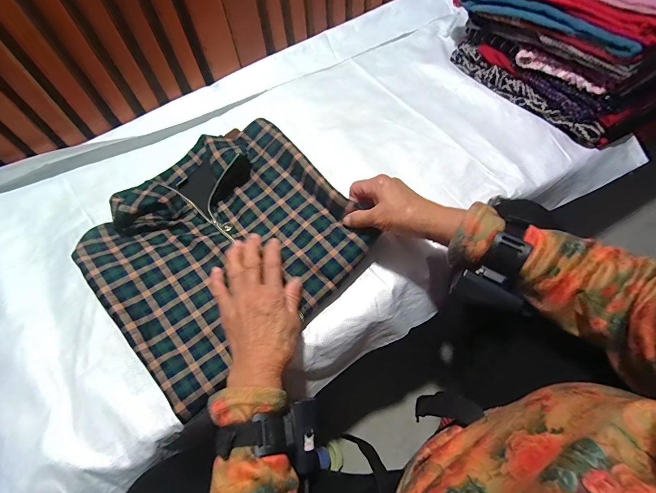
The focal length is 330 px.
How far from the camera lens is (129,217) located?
0.455 meters

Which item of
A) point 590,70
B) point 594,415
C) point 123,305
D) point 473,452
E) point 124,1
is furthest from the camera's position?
point 590,70

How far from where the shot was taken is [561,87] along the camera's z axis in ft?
1.817

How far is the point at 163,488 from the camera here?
1.195 feet

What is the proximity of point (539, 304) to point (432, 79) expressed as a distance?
0.464 meters

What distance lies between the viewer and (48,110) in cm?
49.1

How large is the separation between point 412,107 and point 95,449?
26.89 inches

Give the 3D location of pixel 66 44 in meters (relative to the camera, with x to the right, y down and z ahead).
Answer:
(-0.359, -0.276, 0.452)

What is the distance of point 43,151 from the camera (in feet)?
1.698

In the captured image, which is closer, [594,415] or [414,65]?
[594,415]

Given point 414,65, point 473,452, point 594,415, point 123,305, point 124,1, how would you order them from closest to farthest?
point 594,415 < point 473,452 < point 123,305 < point 124,1 < point 414,65

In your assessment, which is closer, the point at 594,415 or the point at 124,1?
the point at 594,415

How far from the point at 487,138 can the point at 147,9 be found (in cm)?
56.1

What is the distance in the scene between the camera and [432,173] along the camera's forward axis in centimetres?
55.1

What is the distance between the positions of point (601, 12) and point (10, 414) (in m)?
0.908

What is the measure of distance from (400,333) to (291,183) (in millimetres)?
278

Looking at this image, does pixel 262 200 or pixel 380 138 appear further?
pixel 380 138

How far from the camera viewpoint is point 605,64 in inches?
19.14

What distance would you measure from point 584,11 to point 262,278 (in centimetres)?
56.1

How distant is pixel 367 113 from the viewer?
60.5 cm

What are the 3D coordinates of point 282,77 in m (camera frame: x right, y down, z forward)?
(-0.085, -0.309, 0.621)

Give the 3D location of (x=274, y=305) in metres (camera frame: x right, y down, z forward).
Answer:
(-0.060, 0.066, 0.362)

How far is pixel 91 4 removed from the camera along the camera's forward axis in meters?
0.444
